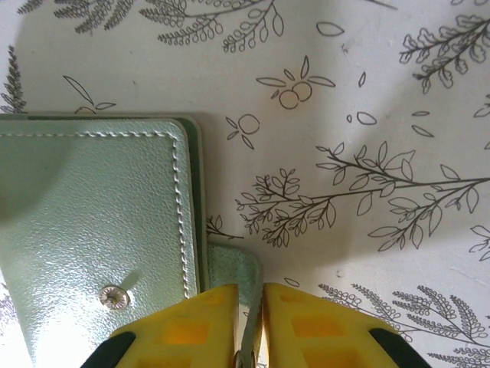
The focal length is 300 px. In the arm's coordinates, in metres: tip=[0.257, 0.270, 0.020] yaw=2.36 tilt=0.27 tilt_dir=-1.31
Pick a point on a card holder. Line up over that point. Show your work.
Card holder: at (104, 247)
Spot straight below the gripper: (253, 289)
Gap right in the picture: about -0.040 m
Gap up in the picture: about 0.019 m
Picture right, in the arm's axes = (cos(yaw), sin(yaw)) = (cos(2.36), sin(2.36)) = (-0.710, 0.704)
Picture up, in the arm's axes = (-sin(yaw), cos(yaw)) = (-0.704, -0.710)
Move = gap right * picture right + gap up * picture up = -0.040 * (-0.710, 0.704) + 0.019 * (-0.704, -0.710) = (0.015, -0.042) m
Target = tip + move = (0.257, 0.270) + (0.015, -0.042) = (0.272, 0.228) m
Distance to move = sqrt(0.015^2 + (-0.042)^2) = 0.045 m
Lined up already (within 0.02 m)? 0.045 >= 0.02, so no
